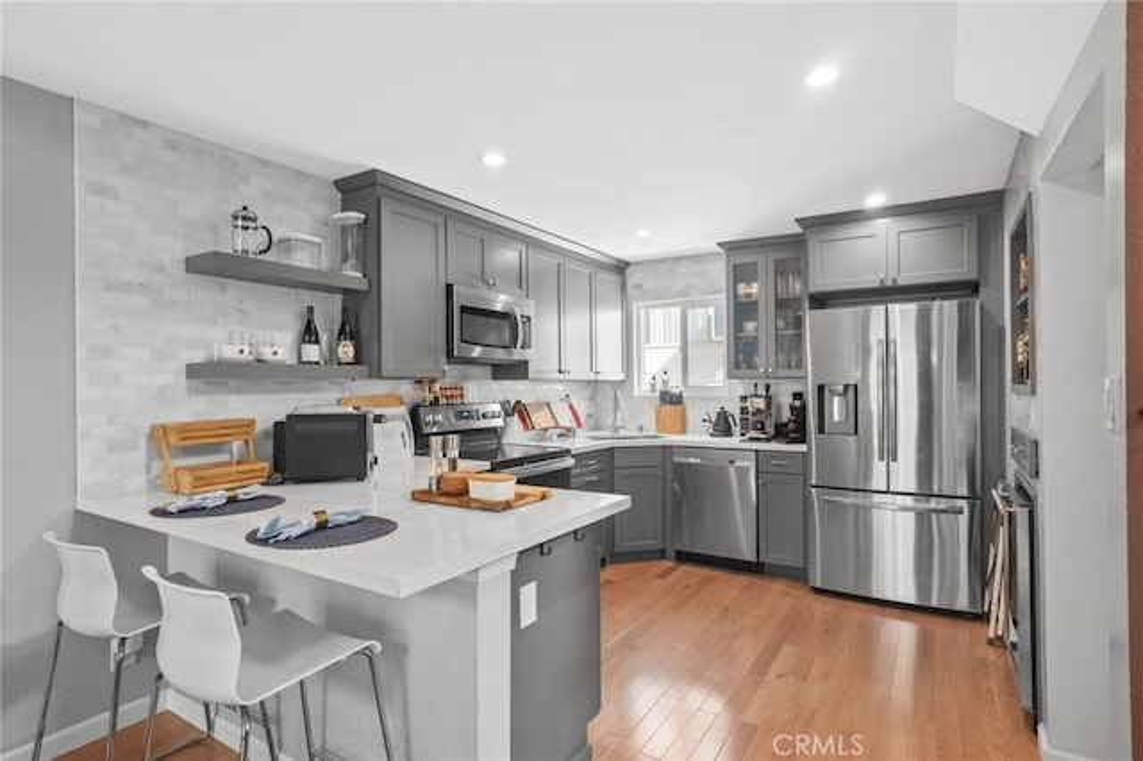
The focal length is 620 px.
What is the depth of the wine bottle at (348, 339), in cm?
322.3
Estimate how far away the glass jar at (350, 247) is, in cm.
325.6
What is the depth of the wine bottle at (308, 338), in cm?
308.2
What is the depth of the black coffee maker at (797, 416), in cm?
444.5
